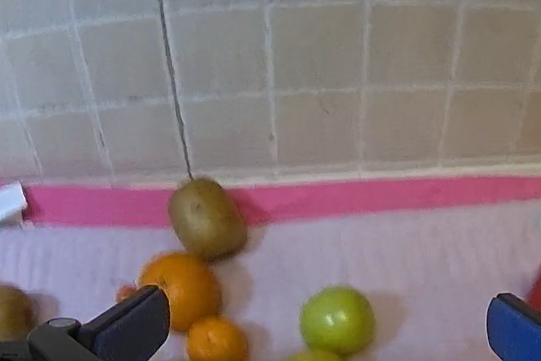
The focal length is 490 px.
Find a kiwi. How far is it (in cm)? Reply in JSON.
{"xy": [206, 219], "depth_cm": 37.6}
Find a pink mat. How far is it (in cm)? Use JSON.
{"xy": [394, 256], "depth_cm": 39.8}
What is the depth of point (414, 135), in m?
0.438
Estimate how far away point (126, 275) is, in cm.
37.6
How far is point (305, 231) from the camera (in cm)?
41.5
